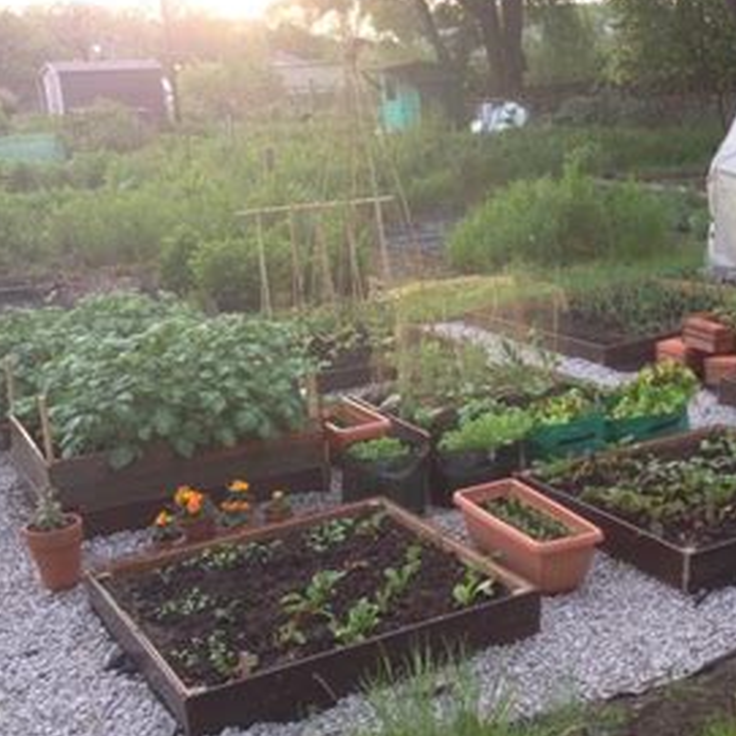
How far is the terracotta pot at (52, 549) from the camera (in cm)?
489.1
